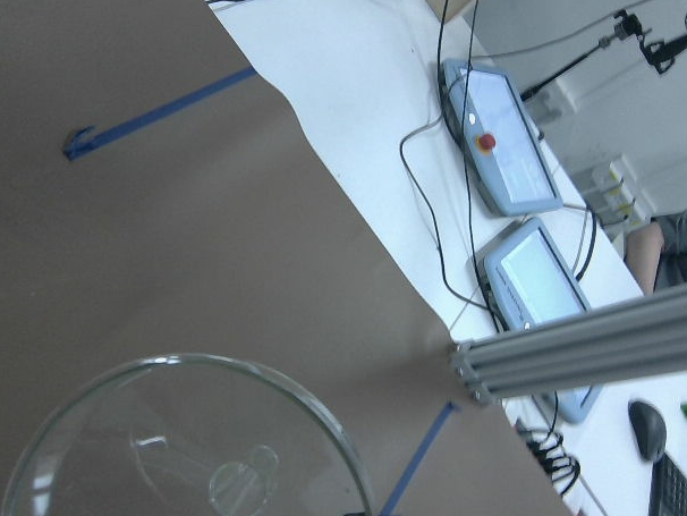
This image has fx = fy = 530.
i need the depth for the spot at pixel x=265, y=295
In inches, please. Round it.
18 in.
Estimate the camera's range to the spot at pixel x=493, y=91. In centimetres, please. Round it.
98 cm.
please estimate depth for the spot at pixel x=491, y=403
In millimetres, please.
556 mm.
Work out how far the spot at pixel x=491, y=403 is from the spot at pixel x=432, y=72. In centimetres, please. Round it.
61 cm.
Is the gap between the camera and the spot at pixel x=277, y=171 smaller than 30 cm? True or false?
False.
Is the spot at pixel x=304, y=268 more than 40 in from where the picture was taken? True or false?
False.
